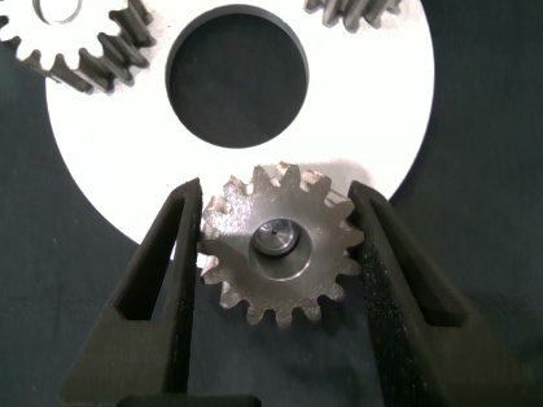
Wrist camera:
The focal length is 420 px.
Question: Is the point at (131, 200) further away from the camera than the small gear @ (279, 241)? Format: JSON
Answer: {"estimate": true}

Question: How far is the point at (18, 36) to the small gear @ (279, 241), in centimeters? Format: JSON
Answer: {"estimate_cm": 9.9}

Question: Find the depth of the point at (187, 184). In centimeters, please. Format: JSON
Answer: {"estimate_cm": 11.8}

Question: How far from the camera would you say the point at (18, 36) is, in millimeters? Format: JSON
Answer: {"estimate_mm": 120}

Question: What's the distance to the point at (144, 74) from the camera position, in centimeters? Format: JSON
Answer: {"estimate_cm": 14.7}

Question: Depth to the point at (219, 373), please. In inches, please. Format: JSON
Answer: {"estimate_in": 6.3}

